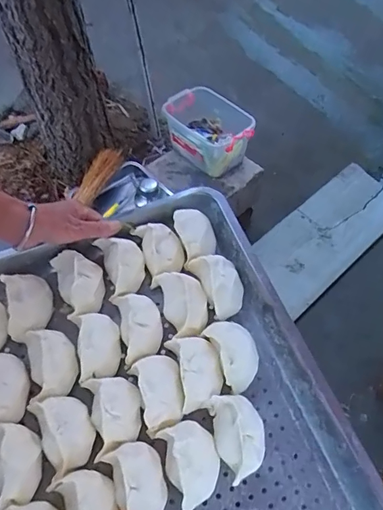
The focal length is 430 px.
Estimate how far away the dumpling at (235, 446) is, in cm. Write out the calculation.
Edges: (214, 395), (238, 485)
Real size ≈ 10.3 cm
Apparent size = √((238 - 214)² + (485 - 395)²) = 93 px
Distance = focal length × real size / apparent size = 430 × 10.3 / 93 = 47.6 cm
